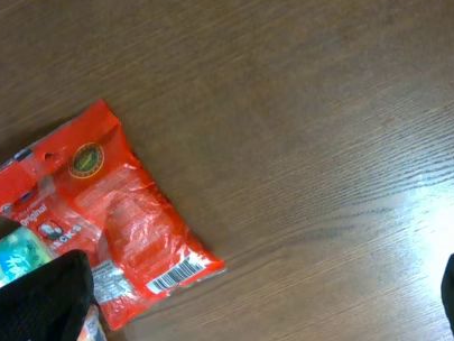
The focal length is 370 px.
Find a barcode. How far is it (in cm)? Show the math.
Position in the image: (191, 267)
Edges: (153, 291), (199, 260)
Size in the image = sqrt((199 - 153)^2 + (291 - 260)^2) = 55 px
Real size ≈ 4.4 cm
Depth = focal length * real size / size in the image = 370 * 4.4 / 55 = 29.6 cm
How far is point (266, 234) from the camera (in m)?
0.312
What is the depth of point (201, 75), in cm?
28.4
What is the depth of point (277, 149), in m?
0.297
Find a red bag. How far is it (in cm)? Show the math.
Position in the image: (73, 187)
Edges: (33, 144), (152, 305)
Size in the image = sqrt((152 - 33)^2 + (305 - 144)^2) = 200 px
Real size ≈ 15.5 cm
Depth = focal length * real size / size in the image = 370 * 15.5 / 200 = 28.7 cm
